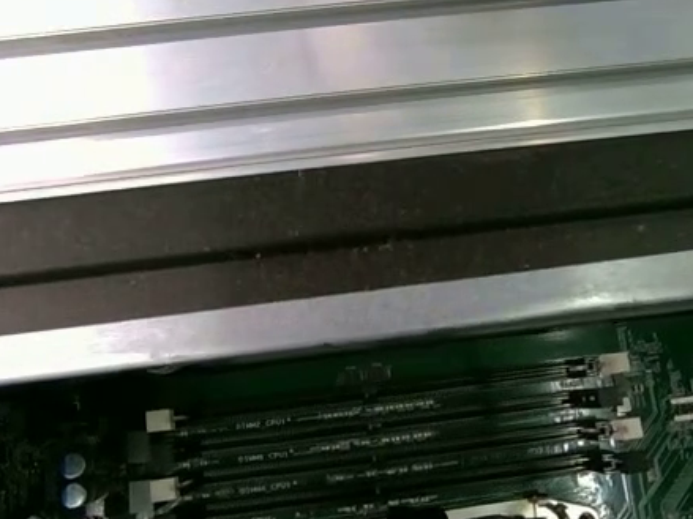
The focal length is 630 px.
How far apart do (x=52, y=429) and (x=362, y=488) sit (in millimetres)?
103

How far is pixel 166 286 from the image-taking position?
6.5 cm

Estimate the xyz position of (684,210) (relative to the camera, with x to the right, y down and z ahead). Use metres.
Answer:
(0.037, -0.005, 0.066)

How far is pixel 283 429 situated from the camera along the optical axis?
8.01 inches

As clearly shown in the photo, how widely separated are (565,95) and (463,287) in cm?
21.6

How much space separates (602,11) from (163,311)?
0.259m

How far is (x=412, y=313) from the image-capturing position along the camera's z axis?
6.4cm

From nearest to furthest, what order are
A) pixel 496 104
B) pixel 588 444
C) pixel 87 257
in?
pixel 87 257 → pixel 588 444 → pixel 496 104

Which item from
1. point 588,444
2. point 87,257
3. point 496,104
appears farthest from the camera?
point 496,104

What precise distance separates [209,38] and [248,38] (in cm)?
1.6

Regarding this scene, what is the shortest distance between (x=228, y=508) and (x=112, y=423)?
0.155 ft

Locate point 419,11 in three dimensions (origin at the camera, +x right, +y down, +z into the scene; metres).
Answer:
(0.030, -0.103, 0.263)

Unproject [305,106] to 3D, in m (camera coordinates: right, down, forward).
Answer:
(-0.016, -0.061, 0.254)

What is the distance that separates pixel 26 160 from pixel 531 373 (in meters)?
0.207

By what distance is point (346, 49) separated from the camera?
0.259m

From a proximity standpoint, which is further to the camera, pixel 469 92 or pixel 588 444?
pixel 469 92

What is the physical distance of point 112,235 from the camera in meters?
0.064

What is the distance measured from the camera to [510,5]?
263 millimetres

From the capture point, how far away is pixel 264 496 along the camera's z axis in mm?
199

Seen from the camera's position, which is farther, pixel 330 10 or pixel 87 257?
pixel 330 10

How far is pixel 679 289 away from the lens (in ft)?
0.212

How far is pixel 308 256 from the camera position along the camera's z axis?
0.065 metres
